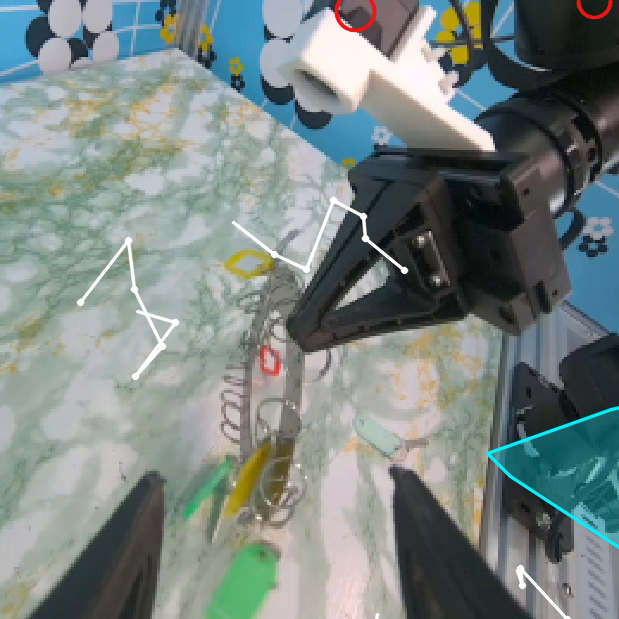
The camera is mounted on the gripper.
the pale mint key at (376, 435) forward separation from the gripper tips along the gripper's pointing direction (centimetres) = 22.1
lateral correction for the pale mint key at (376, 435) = right
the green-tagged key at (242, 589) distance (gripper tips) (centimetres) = 24.9
